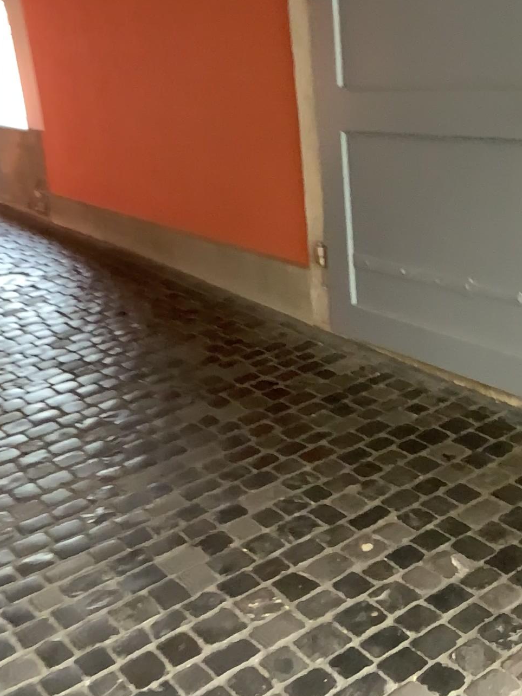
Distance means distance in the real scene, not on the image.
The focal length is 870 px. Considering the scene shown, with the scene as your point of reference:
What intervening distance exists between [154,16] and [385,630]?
3.25 metres

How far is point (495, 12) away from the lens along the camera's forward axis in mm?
2549

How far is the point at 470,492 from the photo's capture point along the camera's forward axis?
8.25 feet

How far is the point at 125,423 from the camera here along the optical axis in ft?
10.1

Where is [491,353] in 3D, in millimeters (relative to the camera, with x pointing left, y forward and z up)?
(-789, 2981, -20)

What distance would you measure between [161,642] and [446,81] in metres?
1.90

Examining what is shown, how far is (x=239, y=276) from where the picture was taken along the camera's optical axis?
420 cm

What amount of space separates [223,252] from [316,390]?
1318mm

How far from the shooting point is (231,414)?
308 centimetres

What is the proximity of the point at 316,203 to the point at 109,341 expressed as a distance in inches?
42.9

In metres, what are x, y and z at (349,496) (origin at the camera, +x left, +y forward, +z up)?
(-0.26, 2.55, -0.43)

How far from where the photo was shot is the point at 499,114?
104 inches

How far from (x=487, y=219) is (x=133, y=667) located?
1.74 m

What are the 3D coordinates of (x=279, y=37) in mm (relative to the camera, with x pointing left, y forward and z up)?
(-77, 3468, 1260)

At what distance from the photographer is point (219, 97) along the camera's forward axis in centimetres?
394

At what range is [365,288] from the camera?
344 cm

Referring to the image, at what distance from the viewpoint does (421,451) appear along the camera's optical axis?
108 inches

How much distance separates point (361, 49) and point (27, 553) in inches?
79.4
